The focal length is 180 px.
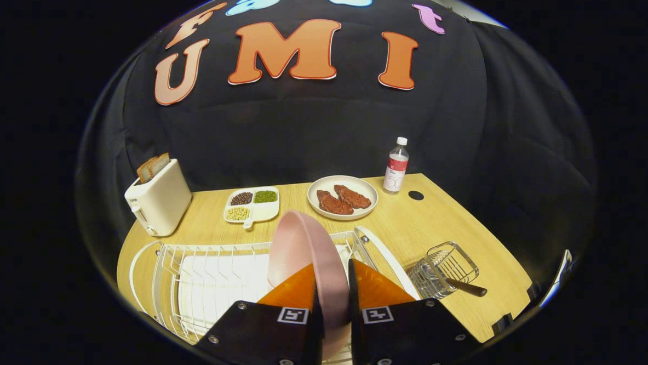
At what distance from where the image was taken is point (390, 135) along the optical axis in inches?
24.52

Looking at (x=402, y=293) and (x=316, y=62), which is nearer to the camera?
(x=402, y=293)

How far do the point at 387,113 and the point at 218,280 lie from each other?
2.396ft

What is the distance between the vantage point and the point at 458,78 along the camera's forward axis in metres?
0.47

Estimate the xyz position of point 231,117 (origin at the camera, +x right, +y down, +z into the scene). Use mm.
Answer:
(-313, -251, 509)

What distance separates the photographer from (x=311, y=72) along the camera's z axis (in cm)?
46.2

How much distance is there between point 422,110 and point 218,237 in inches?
32.25

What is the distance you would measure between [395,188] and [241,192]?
47.7cm

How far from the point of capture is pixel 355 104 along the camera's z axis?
54.6cm

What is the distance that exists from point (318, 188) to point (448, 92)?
699 mm

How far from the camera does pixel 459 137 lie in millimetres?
614

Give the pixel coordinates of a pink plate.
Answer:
(302,247)

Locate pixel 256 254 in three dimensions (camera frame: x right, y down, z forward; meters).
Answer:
(-0.138, 0.163, 0.313)

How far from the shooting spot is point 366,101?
0.54m

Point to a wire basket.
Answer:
[445, 268]

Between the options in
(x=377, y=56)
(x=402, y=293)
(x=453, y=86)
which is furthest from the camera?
(x=453, y=86)

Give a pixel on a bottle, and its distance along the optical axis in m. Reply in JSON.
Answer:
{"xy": [396, 172], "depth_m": 0.493}

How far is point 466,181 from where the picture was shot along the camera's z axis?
712mm

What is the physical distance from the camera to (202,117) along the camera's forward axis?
0.48m

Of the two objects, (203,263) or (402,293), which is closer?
(402,293)

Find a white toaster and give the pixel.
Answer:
(159, 203)

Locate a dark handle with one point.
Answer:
(464, 286)

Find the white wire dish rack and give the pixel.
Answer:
(209, 280)
